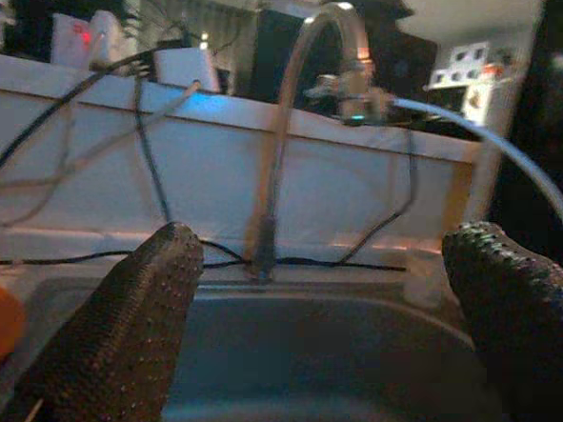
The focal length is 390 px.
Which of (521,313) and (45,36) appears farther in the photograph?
(45,36)

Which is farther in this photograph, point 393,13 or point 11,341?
point 393,13

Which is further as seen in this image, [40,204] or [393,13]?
[393,13]

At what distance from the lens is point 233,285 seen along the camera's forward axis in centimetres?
50.5

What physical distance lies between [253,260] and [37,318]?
0.797 feet

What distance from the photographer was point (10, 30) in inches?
18.56

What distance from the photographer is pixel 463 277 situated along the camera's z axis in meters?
0.090

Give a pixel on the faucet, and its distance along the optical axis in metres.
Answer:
(282, 116), 0.484 metres

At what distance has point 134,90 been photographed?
0.455 metres

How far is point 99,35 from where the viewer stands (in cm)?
45.2

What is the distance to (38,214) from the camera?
47.8cm

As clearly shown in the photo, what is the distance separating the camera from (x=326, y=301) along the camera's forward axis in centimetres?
51.7

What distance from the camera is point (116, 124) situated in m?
0.465

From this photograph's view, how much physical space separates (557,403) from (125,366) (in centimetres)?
6.9

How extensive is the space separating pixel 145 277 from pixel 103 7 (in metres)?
0.527

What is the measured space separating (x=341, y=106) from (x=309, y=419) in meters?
0.422

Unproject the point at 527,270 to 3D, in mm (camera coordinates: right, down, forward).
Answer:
(47, 11, 71)

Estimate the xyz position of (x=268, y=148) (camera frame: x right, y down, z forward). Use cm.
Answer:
(-1.8, -8.6, 53.2)
